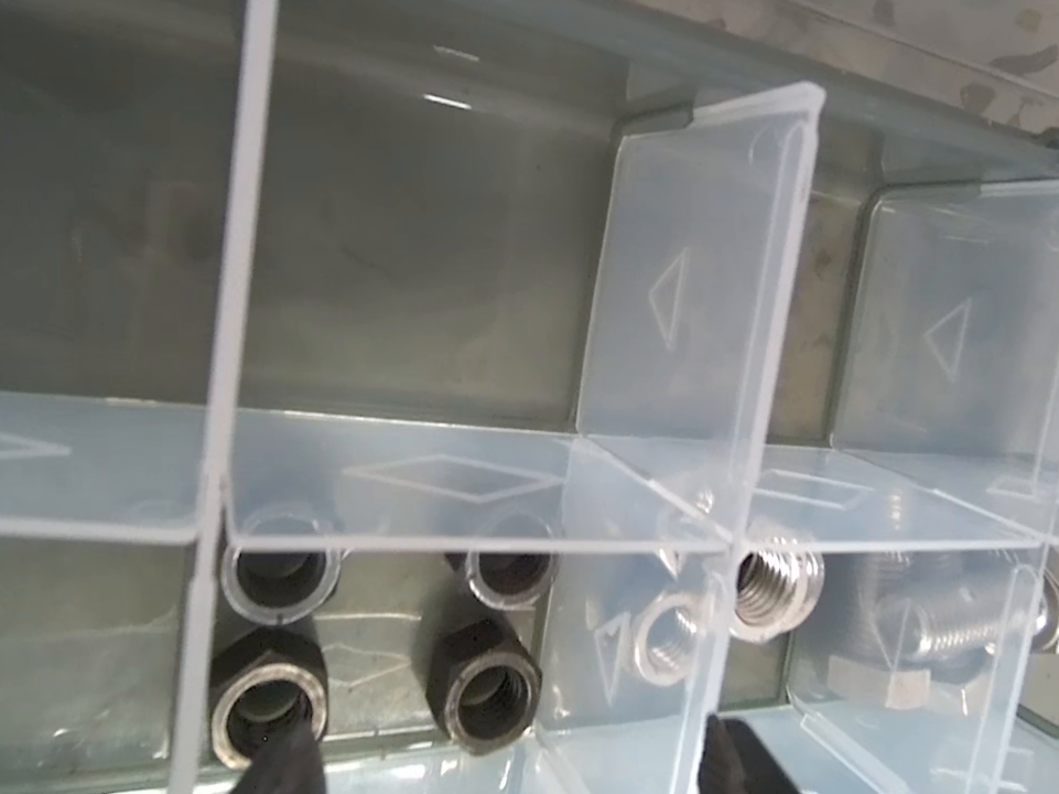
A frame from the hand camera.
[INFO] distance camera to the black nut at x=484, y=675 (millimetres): 158
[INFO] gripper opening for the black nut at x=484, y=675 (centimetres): 2.2
